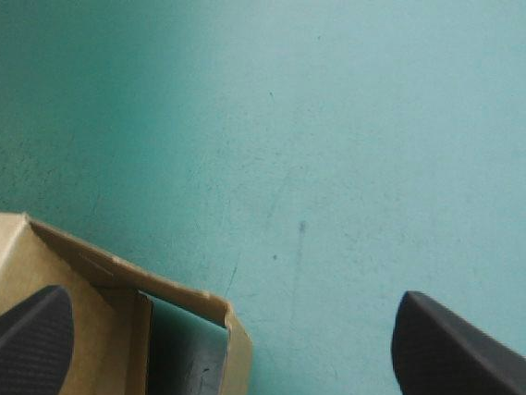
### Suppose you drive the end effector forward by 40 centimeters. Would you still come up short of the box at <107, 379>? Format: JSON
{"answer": false}

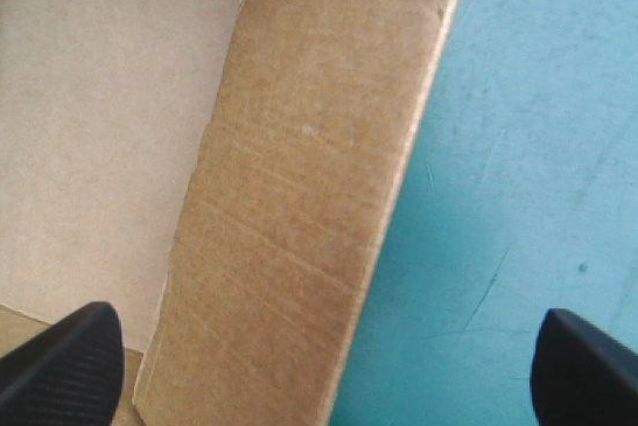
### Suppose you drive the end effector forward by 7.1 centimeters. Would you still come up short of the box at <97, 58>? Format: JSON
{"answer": true}

